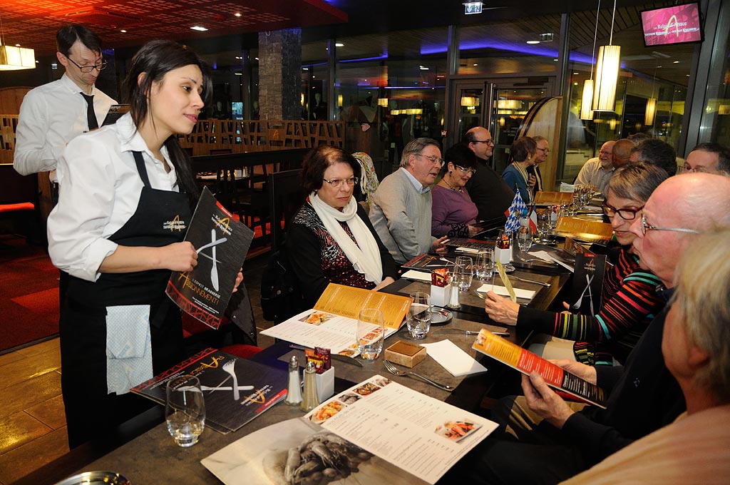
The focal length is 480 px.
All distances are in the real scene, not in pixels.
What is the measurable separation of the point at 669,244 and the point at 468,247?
1.86 metres

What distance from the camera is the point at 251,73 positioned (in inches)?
471

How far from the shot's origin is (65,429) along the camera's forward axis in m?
2.58

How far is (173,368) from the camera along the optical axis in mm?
1526

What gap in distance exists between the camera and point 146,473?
3.39ft

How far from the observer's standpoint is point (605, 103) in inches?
190

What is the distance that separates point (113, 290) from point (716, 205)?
1889mm

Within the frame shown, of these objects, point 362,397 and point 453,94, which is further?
point 453,94

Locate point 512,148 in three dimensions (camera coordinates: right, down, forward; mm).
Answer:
(1747, -1112, 5738)

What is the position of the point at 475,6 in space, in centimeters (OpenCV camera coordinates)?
(172, -369, 754)

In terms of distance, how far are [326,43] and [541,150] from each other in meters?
6.31

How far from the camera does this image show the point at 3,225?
20.3 ft

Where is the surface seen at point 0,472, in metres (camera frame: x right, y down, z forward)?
(-1.70, 1.07, 2.26)

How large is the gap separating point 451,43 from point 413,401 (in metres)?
9.05

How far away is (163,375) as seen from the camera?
148 centimetres

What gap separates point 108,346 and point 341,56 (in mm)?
10127

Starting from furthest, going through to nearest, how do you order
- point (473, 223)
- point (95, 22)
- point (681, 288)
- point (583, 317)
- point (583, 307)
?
point (95, 22), point (473, 223), point (583, 307), point (583, 317), point (681, 288)

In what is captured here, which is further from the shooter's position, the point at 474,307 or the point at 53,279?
the point at 53,279

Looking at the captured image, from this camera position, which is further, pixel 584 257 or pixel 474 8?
pixel 474 8

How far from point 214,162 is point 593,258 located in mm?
3828

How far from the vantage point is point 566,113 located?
8.52 meters

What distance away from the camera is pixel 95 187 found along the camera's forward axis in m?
1.49

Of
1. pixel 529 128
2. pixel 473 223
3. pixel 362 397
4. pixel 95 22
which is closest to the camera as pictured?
pixel 362 397
